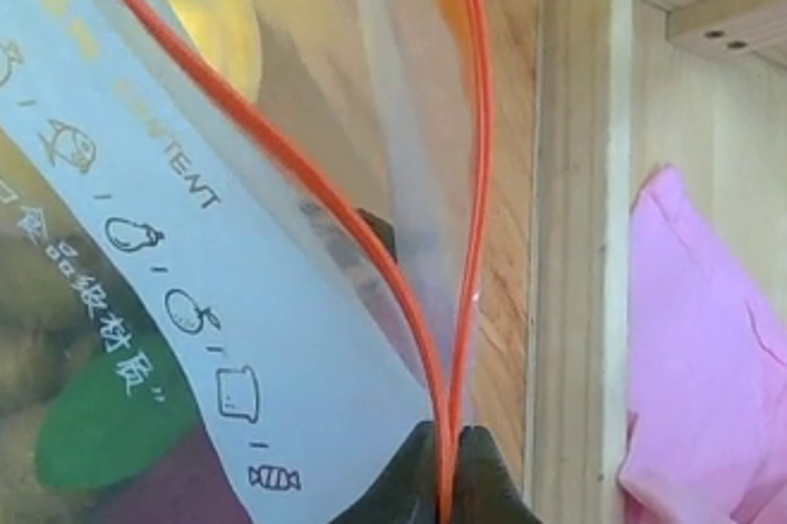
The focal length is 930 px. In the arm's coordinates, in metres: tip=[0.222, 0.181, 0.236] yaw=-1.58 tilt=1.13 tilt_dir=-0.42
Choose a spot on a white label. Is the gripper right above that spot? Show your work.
White label: at (304, 391)
Going straight down, the gripper lands at: (375, 446)
Error right in the picture ≈ -0.011 m
Error up in the picture ≈ 0.010 m
Picture right, in the arm's axes = (cos(yaw), sin(yaw)) = (cos(-1.58), sin(-1.58)) = (-0.009, -1.000)
Picture up, in the arm's axes = (-sin(yaw), cos(yaw)) = (1.000, -0.009)
Move = error right × picture right + error up × picture up = -0.011 × (-0.009, -1.000) + 0.010 × (1.000, -0.009) = (0.010, 0.011) m
Goal = tip + move = (0.222, 0.181) + (0.010, 0.011) = (0.232, 0.192) m
Length of the move = √(0.010² + 0.011²) = 0.015 m
Lined up (within 0.02 m)? 0.015 < 0.02, so yes
